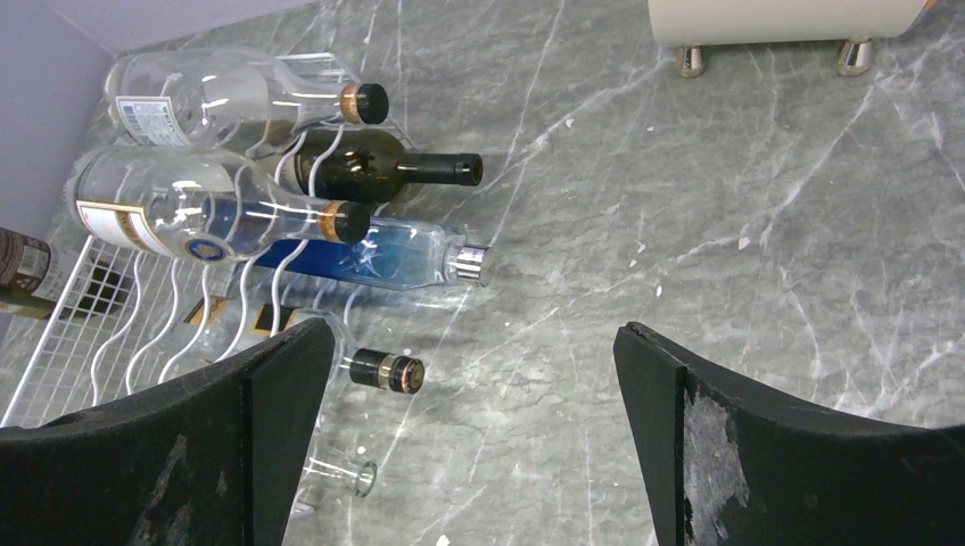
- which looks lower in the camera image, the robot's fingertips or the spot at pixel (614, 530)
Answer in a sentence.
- The spot at pixel (614, 530) is lower in the camera image.
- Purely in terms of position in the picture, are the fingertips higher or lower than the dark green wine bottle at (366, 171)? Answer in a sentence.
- In the picture, the fingertips appear lower than the dark green wine bottle at (366, 171).
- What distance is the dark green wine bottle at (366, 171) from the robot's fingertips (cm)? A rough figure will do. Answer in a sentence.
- The distance from the fingertips to the dark green wine bottle at (366, 171) is 35 cm.
